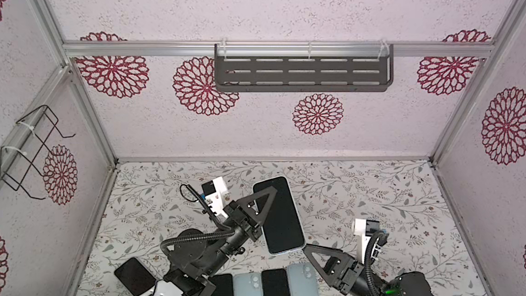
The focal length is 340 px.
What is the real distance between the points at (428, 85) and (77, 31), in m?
1.022
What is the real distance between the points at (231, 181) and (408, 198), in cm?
59.3
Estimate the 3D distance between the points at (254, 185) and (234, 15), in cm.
49.4
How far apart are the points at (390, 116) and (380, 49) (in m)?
0.278
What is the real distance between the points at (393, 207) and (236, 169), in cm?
54.0
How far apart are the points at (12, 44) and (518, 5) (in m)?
1.205
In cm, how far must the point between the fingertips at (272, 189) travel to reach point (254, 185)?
3.7
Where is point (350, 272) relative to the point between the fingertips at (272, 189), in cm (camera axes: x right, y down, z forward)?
13.5, 14.6, -7.7
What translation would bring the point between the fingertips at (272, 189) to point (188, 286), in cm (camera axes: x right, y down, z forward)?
-15.1, 17.2, -7.2
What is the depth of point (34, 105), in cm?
83.6
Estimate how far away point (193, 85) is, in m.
1.049
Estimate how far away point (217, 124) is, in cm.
116.3
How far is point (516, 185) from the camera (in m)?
0.907
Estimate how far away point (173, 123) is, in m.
1.154
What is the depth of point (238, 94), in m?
1.080
